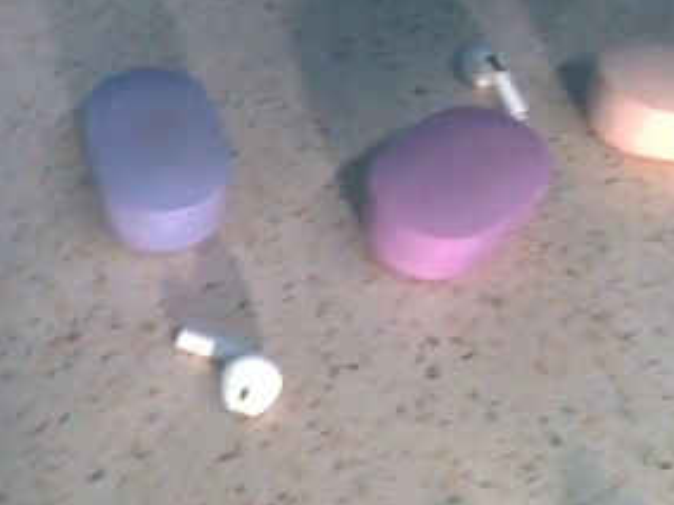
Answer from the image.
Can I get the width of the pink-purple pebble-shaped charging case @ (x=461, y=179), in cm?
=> 5.8
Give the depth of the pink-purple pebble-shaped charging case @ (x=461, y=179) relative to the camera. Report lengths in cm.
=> 25.8
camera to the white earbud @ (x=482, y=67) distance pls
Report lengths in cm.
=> 31.5
